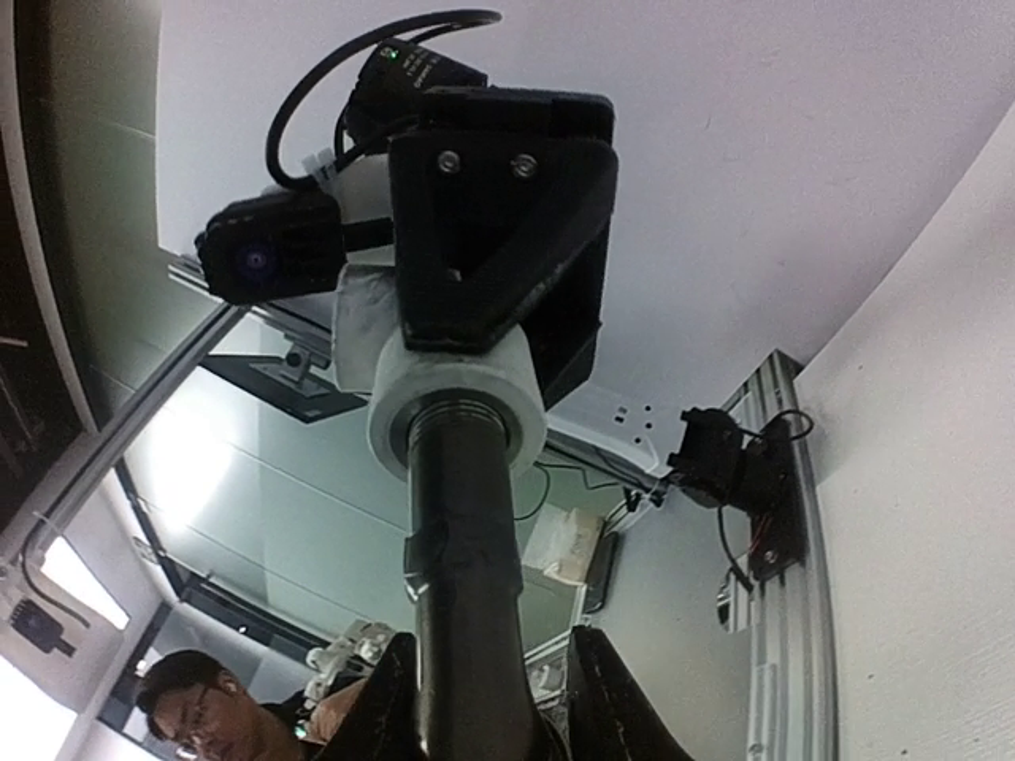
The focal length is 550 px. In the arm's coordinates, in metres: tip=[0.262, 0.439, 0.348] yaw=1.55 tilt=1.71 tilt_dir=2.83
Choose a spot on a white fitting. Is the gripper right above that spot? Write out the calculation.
White fitting: pixel (498, 376)
Spot straight below the gripper: right of the image
Offset right in the image ≈ 0.044 m (as if seen from straight overhead; perspective puts the point's pixel left of the landing spot)
Offset up in the image ≈ 0.020 m
Image right, in the arm's axes = (cos(yaw), sin(yaw)) = (cos(1.55), sin(1.55)) = (0.021, 1.000)
Image up, in the arm's axes = (-sin(yaw), cos(yaw)) = (-1.000, 0.021)
Move = offset right × image right + offset up × image up = 0.044 × (0.021, 1.000) + 0.020 × (-1.000, 0.021) = (-0.019, 0.044) m
New position = tip + move = (0.262, 0.439) + (-0.019, 0.044) = (0.243, 0.483) m
Distance to move = √((-0.019)² + 0.044²) = 0.048 m
Lined up (within 0.02 m)? 0.048 ≥ 0.02, so no
